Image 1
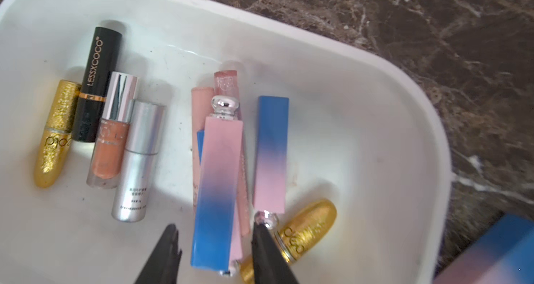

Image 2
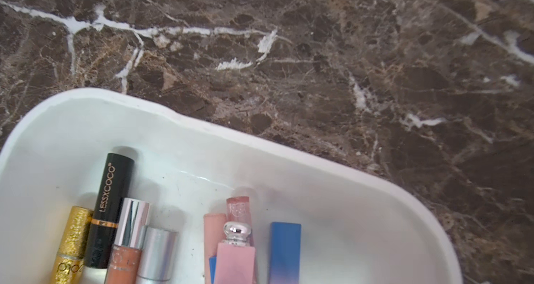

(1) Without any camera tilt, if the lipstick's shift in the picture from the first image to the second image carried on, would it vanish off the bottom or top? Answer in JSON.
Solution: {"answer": "bottom"}
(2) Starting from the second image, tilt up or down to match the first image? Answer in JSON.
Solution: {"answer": "down"}
